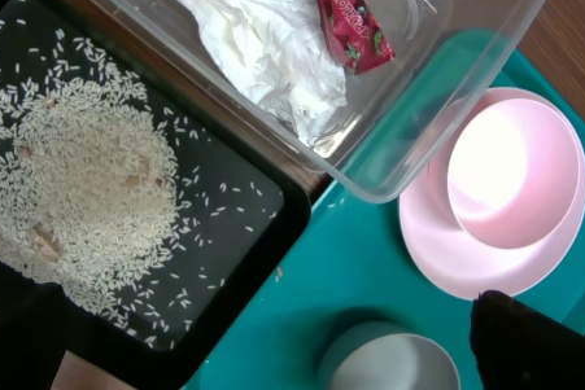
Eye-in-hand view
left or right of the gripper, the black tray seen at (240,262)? left
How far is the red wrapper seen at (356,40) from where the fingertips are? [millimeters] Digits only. 232
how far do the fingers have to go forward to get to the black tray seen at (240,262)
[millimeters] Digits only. 200
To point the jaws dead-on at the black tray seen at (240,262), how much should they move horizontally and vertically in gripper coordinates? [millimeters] left by 26; down by 155
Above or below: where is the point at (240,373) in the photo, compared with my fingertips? below
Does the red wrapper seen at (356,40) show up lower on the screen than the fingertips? no
